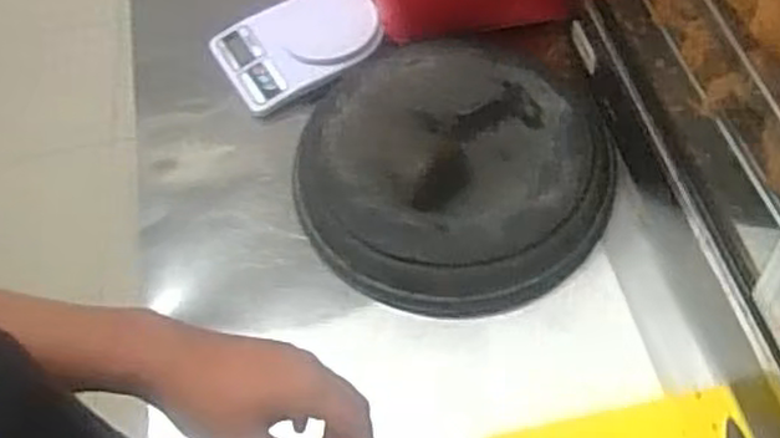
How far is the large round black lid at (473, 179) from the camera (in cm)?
94.3
